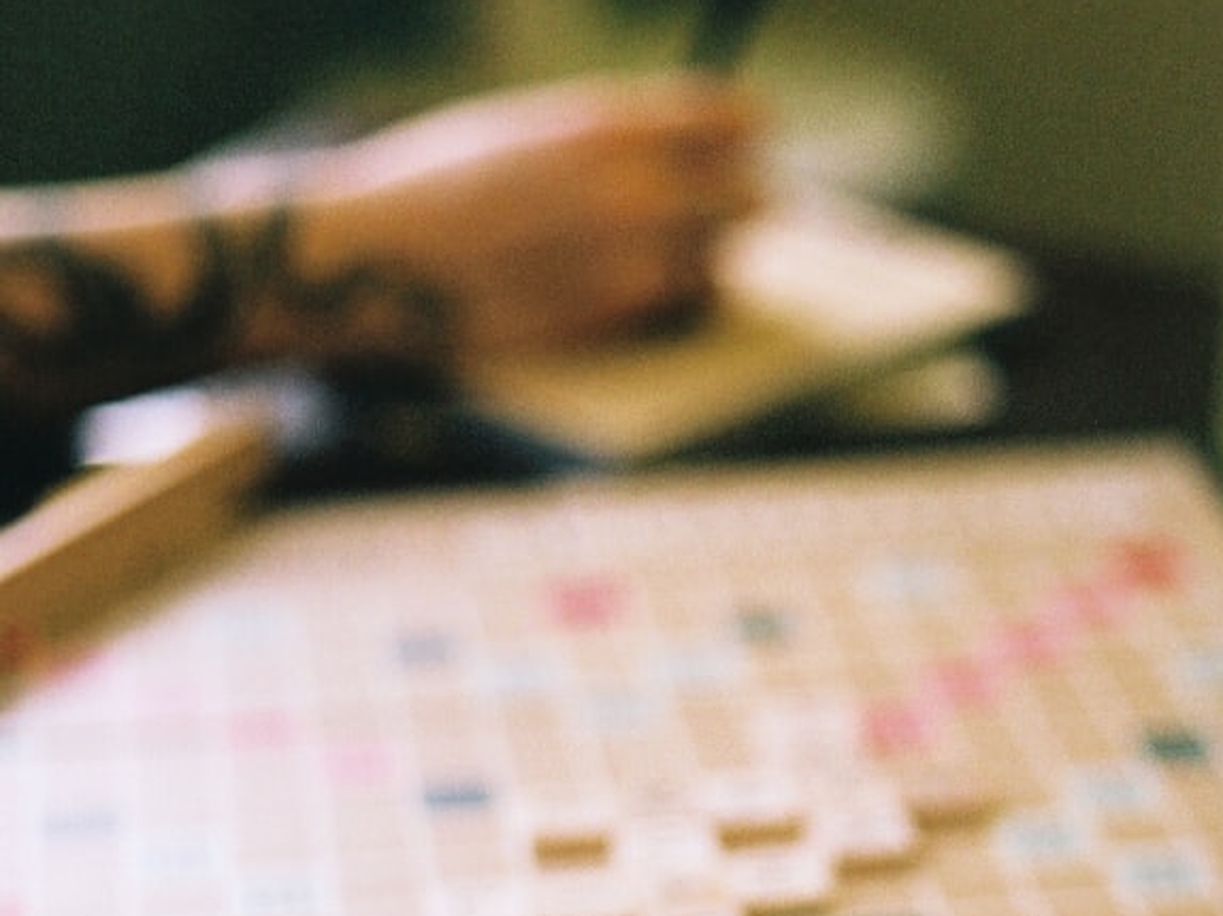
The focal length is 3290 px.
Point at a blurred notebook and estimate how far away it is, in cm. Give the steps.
Position in the image: (780, 337)
Edge pixels: (497, 418), (1023, 265)
Span in pixels = sqrt((1023 - 497)**2 + (418 - 265)**2) = 548 px
Physical span ~ 14.9 cm
Depth = focal length * physical span / span in pixels = 3290 * 14.9 / 548 = 89.5 cm
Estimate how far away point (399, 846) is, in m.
0.67
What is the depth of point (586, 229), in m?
0.90
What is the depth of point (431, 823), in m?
0.68
